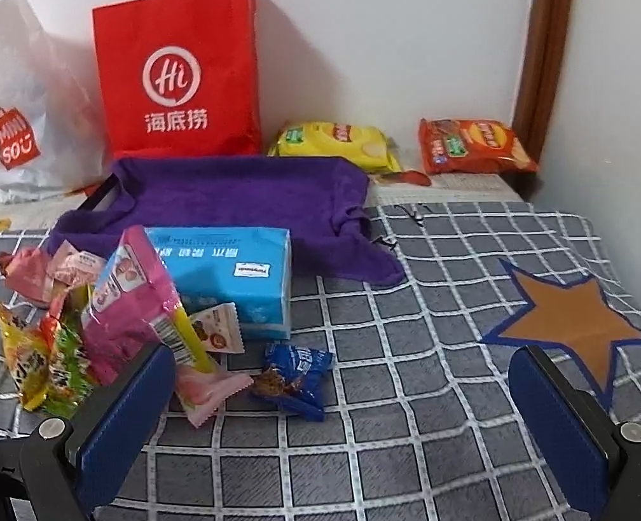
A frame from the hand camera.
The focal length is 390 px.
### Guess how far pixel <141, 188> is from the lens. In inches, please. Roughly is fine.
~20 in

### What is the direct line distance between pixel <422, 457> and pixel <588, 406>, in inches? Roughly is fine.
~7 in

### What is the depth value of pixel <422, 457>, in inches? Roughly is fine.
~9 in

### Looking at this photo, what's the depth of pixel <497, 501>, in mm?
~191 mm

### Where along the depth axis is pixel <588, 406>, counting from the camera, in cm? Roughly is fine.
~7 cm

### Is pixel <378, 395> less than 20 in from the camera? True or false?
True

